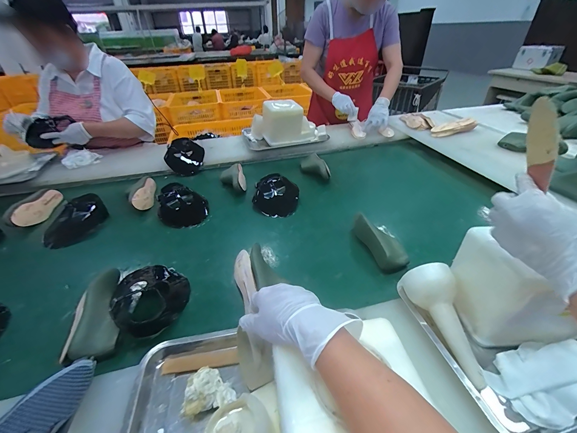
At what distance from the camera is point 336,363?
243mm

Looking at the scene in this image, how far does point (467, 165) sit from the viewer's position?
3.689ft

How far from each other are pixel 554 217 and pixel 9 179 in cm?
161.0

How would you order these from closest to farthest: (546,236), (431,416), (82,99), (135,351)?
1. (431,416)
2. (546,236)
3. (135,351)
4. (82,99)

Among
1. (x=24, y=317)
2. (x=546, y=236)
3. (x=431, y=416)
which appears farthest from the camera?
(x=24, y=317)

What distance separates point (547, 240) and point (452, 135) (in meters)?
1.086

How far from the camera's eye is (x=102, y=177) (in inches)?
44.03

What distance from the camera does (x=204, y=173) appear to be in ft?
3.813

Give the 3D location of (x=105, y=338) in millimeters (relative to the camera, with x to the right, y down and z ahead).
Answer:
(-360, 239, 515)

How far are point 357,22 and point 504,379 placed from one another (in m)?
1.427

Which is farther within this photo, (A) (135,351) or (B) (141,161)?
(B) (141,161)

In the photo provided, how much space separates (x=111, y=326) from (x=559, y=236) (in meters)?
0.734

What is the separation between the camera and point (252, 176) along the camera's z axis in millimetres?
1116

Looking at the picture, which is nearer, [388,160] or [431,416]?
[431,416]

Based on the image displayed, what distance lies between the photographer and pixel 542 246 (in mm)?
314

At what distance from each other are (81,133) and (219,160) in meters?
0.601

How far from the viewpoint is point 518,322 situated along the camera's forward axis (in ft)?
1.345

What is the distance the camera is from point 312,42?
50.34 inches

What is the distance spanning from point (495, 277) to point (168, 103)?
112.33 inches

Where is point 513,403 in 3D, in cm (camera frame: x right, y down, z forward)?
(31.9, 26.6, 37.2)

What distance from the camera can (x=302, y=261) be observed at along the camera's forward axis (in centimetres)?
70.3

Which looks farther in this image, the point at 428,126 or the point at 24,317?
the point at 428,126

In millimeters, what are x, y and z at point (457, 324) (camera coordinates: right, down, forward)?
(279, 178, 431)
